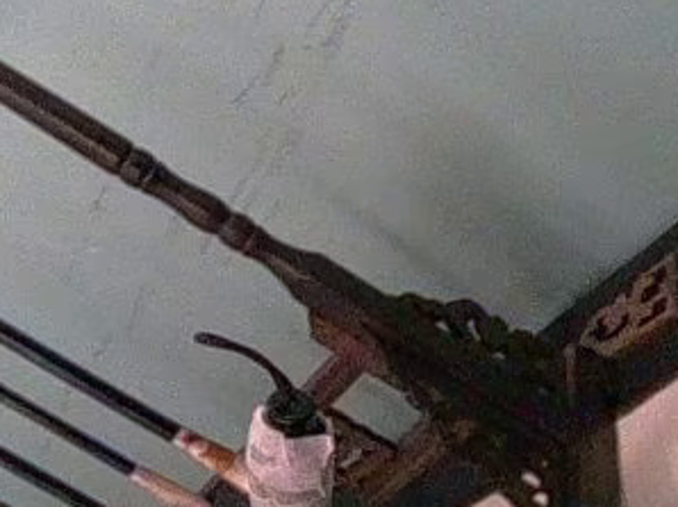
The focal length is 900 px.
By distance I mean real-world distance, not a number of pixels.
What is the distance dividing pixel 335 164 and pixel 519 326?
0.127 metres

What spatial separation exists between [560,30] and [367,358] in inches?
5.93

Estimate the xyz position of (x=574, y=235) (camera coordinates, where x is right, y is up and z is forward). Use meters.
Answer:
(0.106, 0.009, 0.419)

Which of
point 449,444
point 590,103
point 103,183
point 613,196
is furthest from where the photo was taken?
point 103,183

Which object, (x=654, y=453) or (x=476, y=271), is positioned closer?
(x=654, y=453)

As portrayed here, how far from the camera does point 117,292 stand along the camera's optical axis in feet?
1.682

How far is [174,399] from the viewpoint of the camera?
1.864ft

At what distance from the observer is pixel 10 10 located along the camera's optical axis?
39.9 centimetres

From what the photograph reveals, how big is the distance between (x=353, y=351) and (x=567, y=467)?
8.4cm

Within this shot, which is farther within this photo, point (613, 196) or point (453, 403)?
point (613, 196)

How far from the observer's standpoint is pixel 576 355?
36.5 cm

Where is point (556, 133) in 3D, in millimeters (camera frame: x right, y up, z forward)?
(91, 51, 388)

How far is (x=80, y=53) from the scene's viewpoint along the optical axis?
0.409 m

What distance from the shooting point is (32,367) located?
1.884 feet

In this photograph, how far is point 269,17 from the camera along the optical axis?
379 millimetres

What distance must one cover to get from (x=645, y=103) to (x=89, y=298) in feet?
1.055

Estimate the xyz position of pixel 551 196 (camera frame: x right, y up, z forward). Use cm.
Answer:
(9.3, 2.5, 40.8)

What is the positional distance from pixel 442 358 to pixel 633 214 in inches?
5.28

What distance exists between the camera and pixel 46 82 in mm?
423

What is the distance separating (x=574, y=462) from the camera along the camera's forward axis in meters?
0.323

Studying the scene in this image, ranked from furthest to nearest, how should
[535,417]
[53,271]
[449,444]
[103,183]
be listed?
[53,271]
[103,183]
[535,417]
[449,444]

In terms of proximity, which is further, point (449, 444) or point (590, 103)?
point (590, 103)

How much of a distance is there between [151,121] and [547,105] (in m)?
0.182
